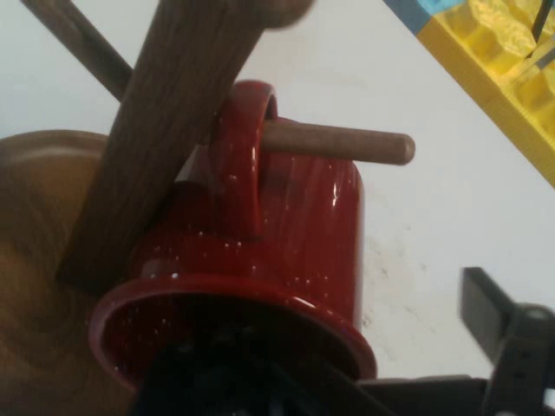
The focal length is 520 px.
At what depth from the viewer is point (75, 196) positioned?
26.3cm

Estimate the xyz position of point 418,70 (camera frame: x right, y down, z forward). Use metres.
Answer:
(0.125, -0.122, 0.471)

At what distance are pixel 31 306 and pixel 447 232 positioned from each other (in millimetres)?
279

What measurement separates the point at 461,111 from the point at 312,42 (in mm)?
152

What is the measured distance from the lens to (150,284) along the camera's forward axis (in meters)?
0.157

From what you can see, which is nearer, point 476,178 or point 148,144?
point 148,144

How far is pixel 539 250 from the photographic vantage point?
425mm

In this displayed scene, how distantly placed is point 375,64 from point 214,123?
326mm

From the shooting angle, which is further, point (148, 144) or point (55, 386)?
point (55, 386)

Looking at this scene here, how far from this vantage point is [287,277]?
0.516 ft

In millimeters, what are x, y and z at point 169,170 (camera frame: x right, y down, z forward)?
(-34, -12, 164)

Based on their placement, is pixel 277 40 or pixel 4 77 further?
pixel 277 40

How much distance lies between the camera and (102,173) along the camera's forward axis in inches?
6.74

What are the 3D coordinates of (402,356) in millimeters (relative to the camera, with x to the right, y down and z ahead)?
(74, 89, 315)

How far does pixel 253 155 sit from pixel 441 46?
1.050 m

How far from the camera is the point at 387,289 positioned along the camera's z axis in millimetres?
333

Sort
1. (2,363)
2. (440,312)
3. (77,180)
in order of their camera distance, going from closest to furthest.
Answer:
1. (2,363)
2. (77,180)
3. (440,312)

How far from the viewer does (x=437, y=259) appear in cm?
36.7

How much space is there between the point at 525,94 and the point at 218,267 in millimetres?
1055

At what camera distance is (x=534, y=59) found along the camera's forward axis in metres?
1.180

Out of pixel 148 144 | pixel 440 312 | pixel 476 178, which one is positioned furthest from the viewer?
pixel 476 178

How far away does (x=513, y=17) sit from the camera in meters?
1.176
